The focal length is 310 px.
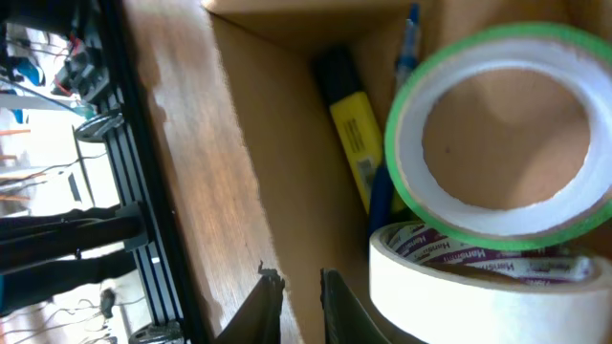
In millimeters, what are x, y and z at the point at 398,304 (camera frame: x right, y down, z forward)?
(36, 50, 117)

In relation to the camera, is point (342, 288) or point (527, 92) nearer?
point (342, 288)

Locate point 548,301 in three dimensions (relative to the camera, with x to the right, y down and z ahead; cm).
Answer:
(7.3, 3.9, 9.2)

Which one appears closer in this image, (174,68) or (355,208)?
(355,208)

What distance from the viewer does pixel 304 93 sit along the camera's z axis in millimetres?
186

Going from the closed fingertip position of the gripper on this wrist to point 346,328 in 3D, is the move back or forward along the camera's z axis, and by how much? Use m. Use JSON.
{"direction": "back", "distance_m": 0.034}

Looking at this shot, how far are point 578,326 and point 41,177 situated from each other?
10.205 ft

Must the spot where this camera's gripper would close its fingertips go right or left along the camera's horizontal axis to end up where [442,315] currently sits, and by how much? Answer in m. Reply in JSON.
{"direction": "right", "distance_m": 0.047}

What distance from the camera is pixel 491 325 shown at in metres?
0.095

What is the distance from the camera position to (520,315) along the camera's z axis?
3.64 inches

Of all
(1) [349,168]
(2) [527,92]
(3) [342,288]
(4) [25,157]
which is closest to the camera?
(3) [342,288]

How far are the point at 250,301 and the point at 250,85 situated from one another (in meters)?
0.101

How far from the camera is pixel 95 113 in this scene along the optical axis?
0.348m

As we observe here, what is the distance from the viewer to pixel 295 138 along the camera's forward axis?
16.2cm

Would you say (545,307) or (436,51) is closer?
(545,307)

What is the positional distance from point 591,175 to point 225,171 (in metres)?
0.242

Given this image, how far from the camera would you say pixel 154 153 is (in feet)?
1.077

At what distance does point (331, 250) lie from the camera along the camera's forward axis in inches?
6.17

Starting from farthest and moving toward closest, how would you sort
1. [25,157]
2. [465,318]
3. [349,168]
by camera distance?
[25,157], [349,168], [465,318]

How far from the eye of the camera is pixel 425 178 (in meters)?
0.170

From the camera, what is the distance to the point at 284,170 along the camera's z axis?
14.5cm

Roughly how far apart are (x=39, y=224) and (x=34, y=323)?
2.930m

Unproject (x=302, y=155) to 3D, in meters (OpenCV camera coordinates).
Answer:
(0.000, -0.008, 0.162)

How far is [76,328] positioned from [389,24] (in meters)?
2.681

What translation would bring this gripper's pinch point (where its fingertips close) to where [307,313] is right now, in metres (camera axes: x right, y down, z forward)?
(0.002, 0.024, 0.033)

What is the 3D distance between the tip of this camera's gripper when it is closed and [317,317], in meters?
0.048
